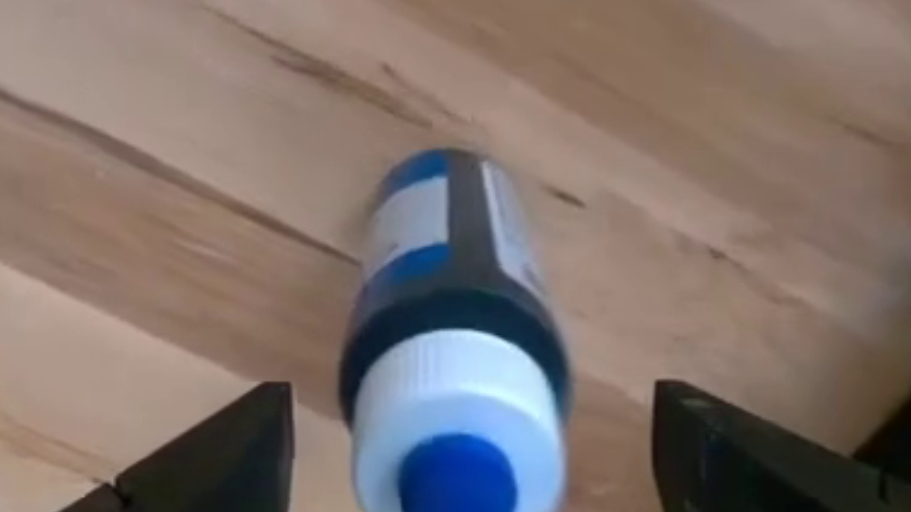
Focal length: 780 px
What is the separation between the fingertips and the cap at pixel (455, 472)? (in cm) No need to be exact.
2

